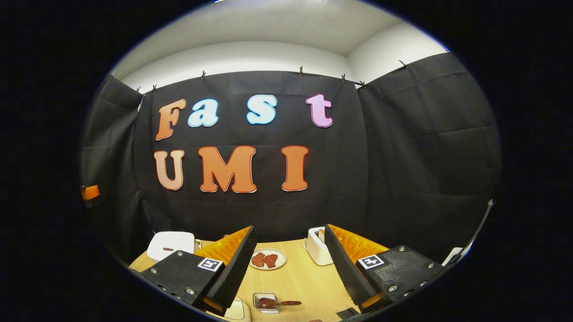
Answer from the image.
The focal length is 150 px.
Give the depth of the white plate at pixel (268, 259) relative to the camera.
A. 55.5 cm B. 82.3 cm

A.

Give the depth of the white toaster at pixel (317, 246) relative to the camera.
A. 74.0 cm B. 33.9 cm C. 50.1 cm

C.

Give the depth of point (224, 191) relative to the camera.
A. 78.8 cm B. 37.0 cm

A.

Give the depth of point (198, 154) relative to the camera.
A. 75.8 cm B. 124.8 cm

A.

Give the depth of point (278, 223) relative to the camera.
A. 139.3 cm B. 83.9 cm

B.

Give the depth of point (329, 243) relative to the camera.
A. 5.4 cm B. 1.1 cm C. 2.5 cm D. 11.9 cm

D.

